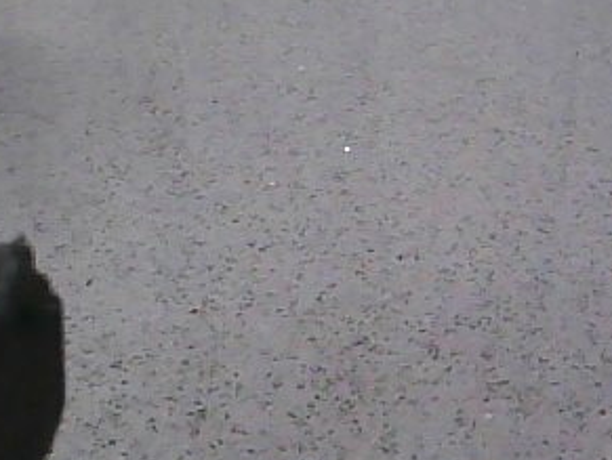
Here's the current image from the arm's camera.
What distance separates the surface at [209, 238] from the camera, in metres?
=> 0.47
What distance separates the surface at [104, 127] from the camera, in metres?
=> 0.56
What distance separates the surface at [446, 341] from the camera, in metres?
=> 0.40
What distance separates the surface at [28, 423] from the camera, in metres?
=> 0.10
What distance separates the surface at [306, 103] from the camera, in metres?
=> 0.58
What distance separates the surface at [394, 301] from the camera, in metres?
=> 0.42
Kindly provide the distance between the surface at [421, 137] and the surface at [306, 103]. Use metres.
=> 0.07
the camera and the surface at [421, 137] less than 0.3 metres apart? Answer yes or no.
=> no
